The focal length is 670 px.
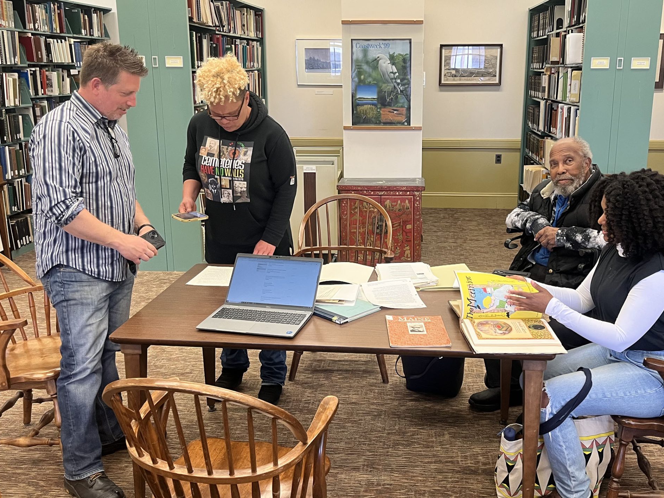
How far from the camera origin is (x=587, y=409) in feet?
6.81

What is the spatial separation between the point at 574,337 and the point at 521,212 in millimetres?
791

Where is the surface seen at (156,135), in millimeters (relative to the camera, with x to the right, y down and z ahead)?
(-1307, -848, 5081)

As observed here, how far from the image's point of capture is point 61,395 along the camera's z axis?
2.35 meters

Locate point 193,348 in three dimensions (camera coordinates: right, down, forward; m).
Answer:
(-0.80, 0.58, 3.92)

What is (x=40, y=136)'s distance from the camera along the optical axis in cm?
217

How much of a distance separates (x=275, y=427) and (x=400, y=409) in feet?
5.51

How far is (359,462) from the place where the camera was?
8.70 ft

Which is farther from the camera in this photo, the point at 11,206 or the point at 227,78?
the point at 11,206

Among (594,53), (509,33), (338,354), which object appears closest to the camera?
(338,354)

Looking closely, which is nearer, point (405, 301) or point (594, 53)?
point (405, 301)

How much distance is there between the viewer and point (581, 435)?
211cm

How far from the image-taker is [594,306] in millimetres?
2334

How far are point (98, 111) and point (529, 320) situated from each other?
5.22 feet

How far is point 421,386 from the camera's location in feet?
10.3

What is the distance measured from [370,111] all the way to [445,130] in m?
2.75

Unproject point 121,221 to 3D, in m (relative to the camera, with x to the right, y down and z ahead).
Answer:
(-0.74, -0.10, 2.39)

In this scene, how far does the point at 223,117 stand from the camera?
279 centimetres

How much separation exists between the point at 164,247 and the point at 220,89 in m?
2.83

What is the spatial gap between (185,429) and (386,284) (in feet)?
3.74

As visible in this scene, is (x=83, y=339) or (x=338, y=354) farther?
(x=338, y=354)

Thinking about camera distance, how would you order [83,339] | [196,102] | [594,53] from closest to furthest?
[83,339]
[594,53]
[196,102]

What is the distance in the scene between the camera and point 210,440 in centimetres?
208
